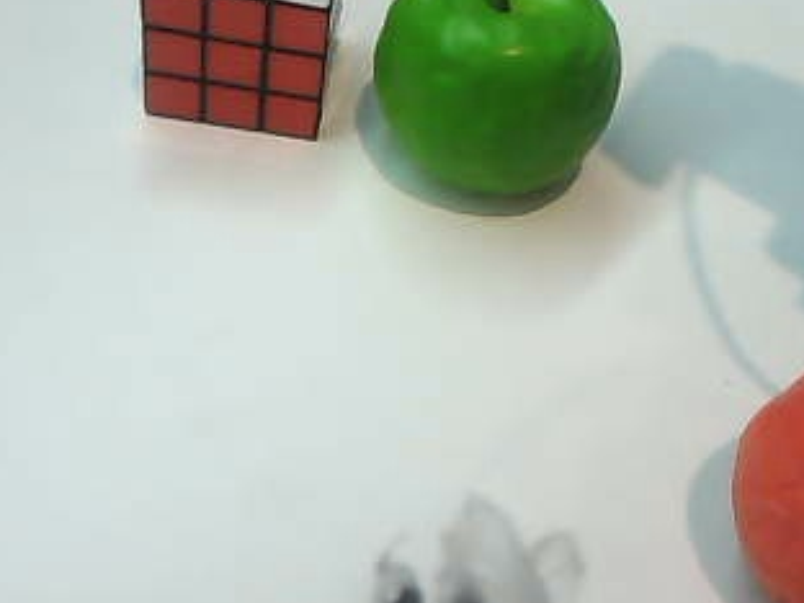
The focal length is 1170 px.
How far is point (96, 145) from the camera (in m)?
0.38
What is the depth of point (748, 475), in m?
0.29
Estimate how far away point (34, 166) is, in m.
0.36
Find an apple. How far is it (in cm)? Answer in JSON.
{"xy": [498, 52], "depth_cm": 34.7}
